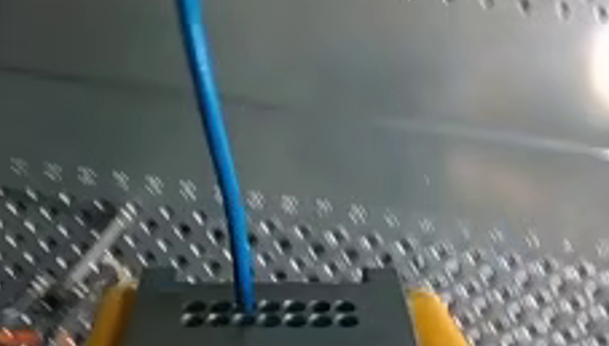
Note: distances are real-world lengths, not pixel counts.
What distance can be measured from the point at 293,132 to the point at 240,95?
0.121ft

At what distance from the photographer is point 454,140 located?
1.499ft

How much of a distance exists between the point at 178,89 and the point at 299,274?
13.0cm

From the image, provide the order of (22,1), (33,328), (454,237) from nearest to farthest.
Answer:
(33,328) < (22,1) < (454,237)

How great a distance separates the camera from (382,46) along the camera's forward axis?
44.5 centimetres

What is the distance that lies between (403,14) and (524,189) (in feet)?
0.39

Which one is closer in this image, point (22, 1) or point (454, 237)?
point (22, 1)

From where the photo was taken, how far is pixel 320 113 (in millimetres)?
455

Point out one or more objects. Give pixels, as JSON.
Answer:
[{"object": "blue cable", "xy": [202, 81]}, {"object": "connector", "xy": [272, 315]}]

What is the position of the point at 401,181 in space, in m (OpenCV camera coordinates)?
(0.055, 0.005, 0.463)

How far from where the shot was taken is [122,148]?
462mm

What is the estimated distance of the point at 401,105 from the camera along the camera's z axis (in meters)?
0.45

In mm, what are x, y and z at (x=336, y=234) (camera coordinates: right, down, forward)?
(19, 36, 474)

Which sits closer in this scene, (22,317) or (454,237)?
(22,317)

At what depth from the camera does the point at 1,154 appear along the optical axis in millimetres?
463

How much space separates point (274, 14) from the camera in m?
0.44

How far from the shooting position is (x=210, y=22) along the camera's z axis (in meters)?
0.44
